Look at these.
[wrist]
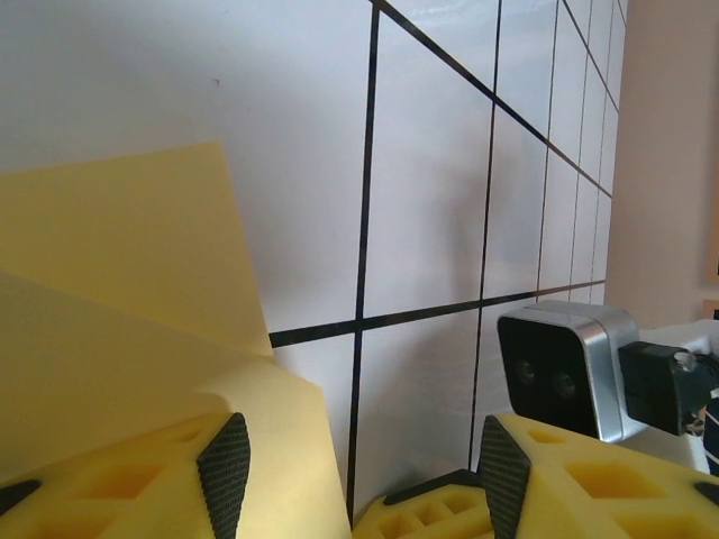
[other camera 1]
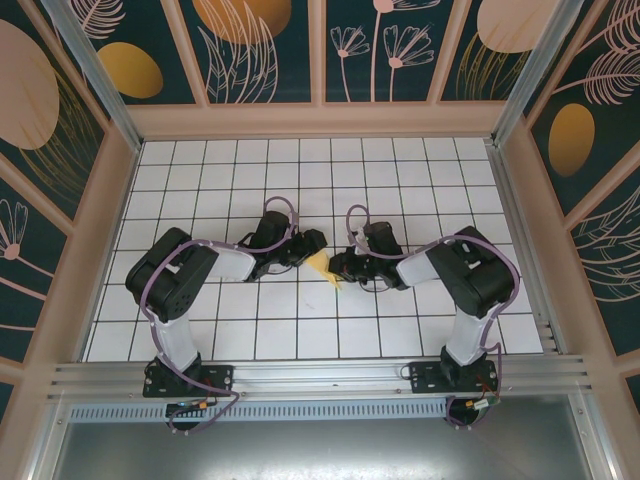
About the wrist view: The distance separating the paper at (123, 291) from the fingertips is 5.5 cm.
